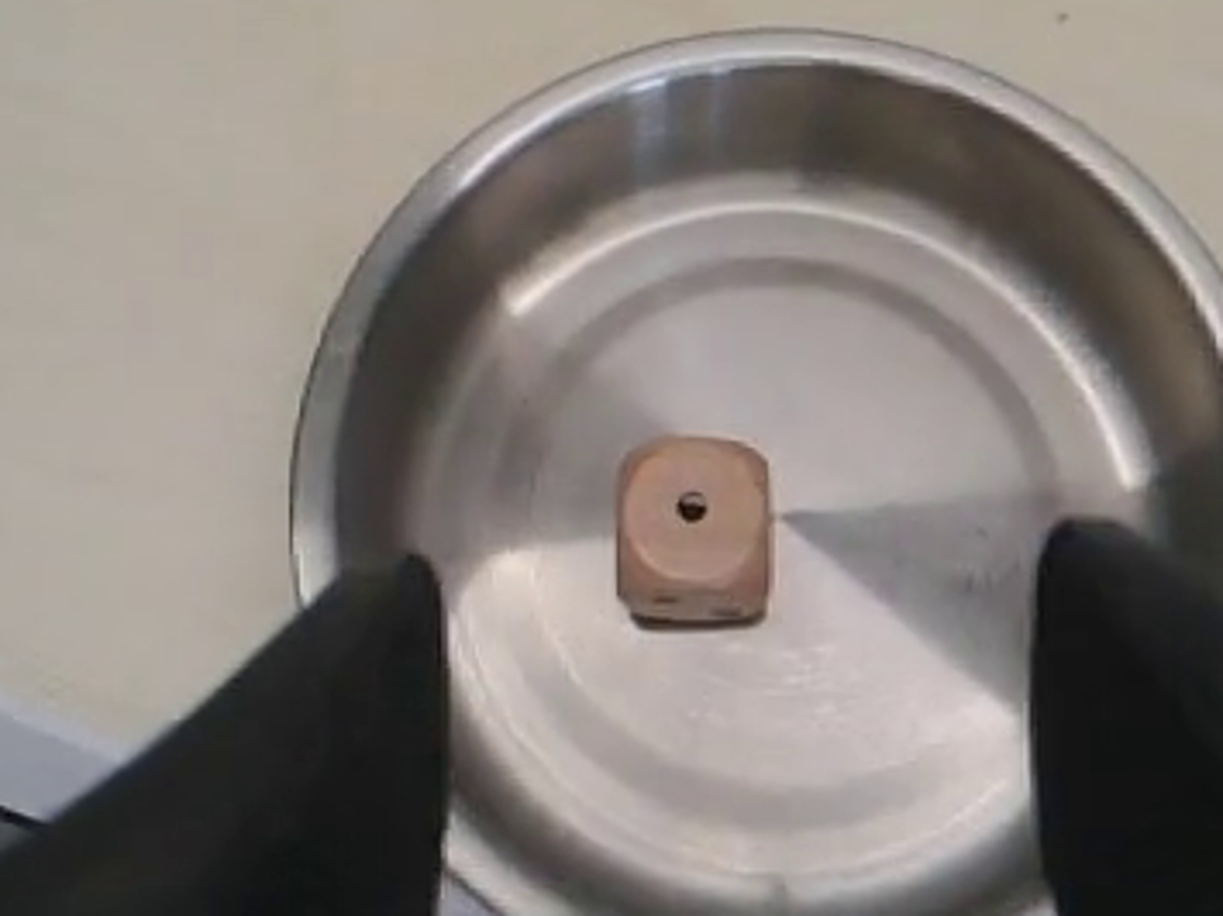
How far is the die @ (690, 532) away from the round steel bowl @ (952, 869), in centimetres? 7.8 centimetres
